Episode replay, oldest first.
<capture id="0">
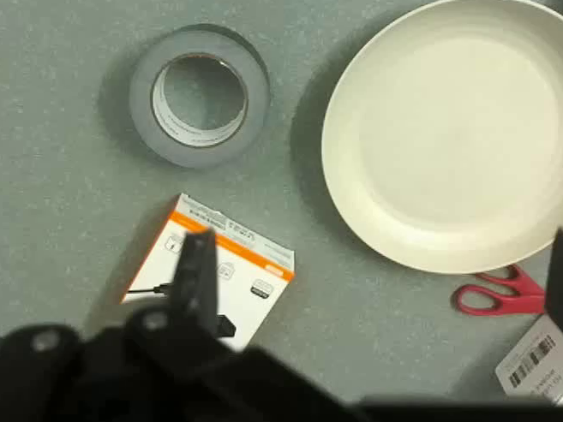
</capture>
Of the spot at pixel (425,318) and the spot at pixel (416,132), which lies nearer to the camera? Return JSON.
{"answer": "spot at pixel (416,132)"}
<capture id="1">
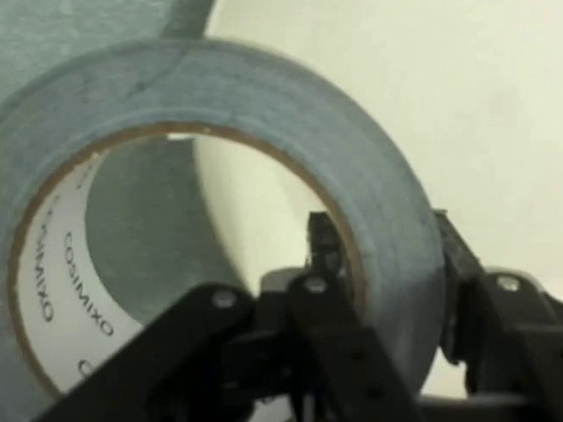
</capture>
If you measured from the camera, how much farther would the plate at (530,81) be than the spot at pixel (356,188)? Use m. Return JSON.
{"answer_m": 0.127}
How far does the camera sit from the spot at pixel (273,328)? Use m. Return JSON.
{"answer_m": 0.122}
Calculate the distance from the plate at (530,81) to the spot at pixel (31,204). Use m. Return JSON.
{"answer_m": 0.213}
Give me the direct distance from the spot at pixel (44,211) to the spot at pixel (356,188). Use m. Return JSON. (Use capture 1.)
{"answer_m": 0.073}
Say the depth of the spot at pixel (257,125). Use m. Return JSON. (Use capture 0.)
{"answer_m": 0.524}
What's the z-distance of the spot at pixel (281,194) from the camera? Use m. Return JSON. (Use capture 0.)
{"answer_m": 0.607}
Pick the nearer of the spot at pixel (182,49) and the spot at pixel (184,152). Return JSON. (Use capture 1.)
{"answer": "spot at pixel (182,49)"}
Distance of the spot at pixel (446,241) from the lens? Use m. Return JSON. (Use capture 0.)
{"answer_m": 0.610}
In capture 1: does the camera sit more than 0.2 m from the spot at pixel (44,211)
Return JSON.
{"answer": false}
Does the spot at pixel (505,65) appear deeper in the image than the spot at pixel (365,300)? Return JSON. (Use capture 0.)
{"answer": false}
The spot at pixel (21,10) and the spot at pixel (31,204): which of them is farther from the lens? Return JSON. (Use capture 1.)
{"answer": "spot at pixel (21,10)"}
